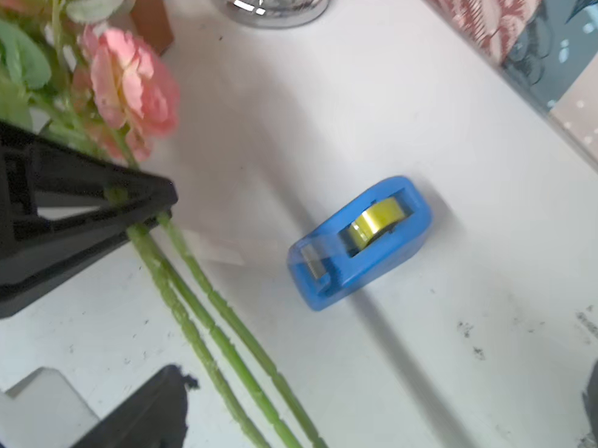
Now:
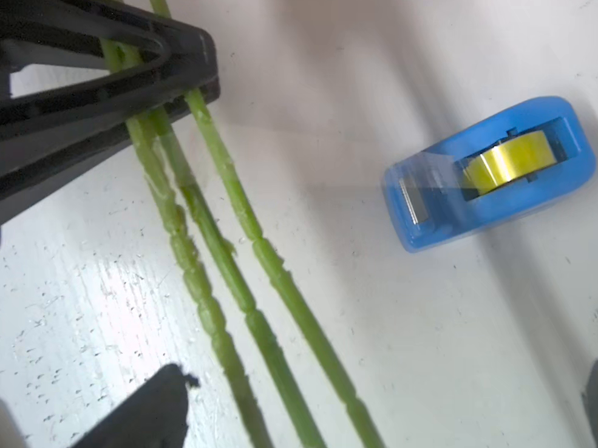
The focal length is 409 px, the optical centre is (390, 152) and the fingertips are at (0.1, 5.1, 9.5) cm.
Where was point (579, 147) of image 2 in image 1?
[419, 204]
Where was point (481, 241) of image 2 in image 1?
[367, 291]
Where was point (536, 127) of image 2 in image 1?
[389, 196]
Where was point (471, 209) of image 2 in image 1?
[354, 264]
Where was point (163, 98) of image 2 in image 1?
[144, 216]
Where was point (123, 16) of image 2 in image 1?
[125, 170]
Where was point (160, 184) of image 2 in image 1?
[151, 260]
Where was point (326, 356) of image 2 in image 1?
[274, 373]
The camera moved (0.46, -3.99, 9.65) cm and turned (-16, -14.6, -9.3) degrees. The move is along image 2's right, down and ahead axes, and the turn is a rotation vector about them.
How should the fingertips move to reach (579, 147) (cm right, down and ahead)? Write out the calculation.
In image 1: (419, 204)
Lens distortion: small
With the camera's turn undone = (419, 204) rotated by (16, 14.6, 9.3) degrees = (529, 102)
Parallax in x = 529 - 579 = -50 px
Pixels from centre = 529 - 390 = 139 px
Depth = (focal length * move right - pixels from centre * move ahead) / parallax = (409 * 0.46 - 139 * 9.65) / (-50) = (188.14 - 1341.35) / (-50) = -1153.21 / (-50) = 23.1 cm
Right of the camera = (x - centre x) * depth / focal length = (579 - 390) * 23.1 / 409 = 10.7 cm
Down from the camera = (y - centre y) * depth / focal length = (147 - 152) * 23.1 / 409 = -0.3 cm
From the fingertips = (right, down, depth) - fingertips = (10.7, -0.3, 23.1) - (0.1, 5.1, 9.5) = (10.6, -5.4, 13.6) cm
Between the fingers? no
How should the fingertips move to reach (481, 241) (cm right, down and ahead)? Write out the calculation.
In image 1: (367, 291)
Lens distortion: small, but non-square pixels can throw off triangulation
Depth ≈ 26.3 cm
Right of the camera ≈ 5.9 cm
Down from the camera ≈ 5.4 cm
From the fingertips = (right, down, depth) - fingertips = (5.9, 5.4, 26.3) - (0.1, 5.1, 9.5) = (5.8, 0.3, 16.8) cm
Between the fingers? no
